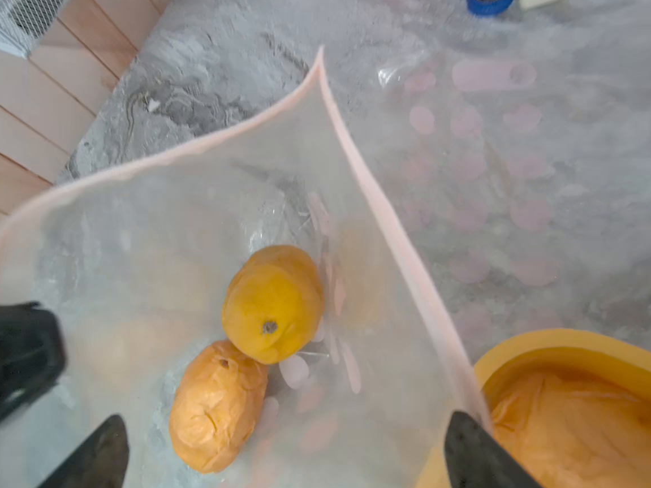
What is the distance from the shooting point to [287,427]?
0.29 meters

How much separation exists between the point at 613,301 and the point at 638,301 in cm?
1.2

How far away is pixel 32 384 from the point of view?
0.09 metres

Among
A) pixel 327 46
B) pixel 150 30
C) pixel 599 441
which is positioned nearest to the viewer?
pixel 599 441

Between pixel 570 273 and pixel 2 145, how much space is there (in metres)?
0.65

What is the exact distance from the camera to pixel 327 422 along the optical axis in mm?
280

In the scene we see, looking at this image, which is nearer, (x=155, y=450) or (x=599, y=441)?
(x=599, y=441)

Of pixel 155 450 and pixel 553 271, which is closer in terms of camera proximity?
pixel 553 271

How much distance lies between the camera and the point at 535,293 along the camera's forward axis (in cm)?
26.8

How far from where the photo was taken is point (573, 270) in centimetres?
26.6

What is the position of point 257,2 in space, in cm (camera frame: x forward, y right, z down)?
(47.2, -9.0, -29.5)

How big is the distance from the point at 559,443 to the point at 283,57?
0.40 meters

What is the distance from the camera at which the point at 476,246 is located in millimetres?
289

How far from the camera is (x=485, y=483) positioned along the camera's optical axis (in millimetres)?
83

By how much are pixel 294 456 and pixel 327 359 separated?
0.07 meters

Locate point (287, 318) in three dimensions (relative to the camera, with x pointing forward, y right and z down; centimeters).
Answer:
(23.2, -2.5, 4.2)

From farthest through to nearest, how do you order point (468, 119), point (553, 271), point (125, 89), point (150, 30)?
point (150, 30) → point (125, 89) → point (468, 119) → point (553, 271)

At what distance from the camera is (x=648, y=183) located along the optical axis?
0.27m

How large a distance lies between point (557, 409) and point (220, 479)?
230mm

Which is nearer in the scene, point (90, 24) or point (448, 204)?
point (448, 204)

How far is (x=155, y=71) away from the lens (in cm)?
49.6

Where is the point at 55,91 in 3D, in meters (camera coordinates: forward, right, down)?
(0.504, -0.394, -0.207)

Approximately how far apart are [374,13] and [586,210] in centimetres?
27.2
